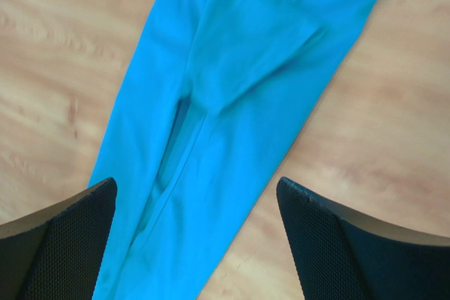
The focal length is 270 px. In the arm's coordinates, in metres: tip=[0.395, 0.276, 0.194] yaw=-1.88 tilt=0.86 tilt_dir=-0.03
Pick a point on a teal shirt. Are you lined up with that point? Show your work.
Teal shirt: pixel (236, 59)
Where the gripper would land, going straight down: (246, 154)
Gap right in the picture ≈ -0.010 m
Gap up in the picture ≈ 0.108 m
Picture right, in the arm's axes = (cos(yaw), sin(yaw)) = (cos(-1.88), sin(-1.88)) = (-0.304, -0.953)
Picture up, in the arm's axes = (-sin(yaw), cos(yaw)) = (0.953, -0.304)
Move = gap right × picture right + gap up × picture up = -0.010 × (-0.304, -0.953) + 0.108 × (0.953, -0.304) = (0.106, -0.023) m
Target = tip + move = (0.395, 0.276) + (0.106, -0.023) = (0.501, 0.253) m
Distance to move = √(0.106² + (-0.023)²) = 0.108 m
Lined up (within 0.02 m)? 0.108 ≥ 0.02, so no
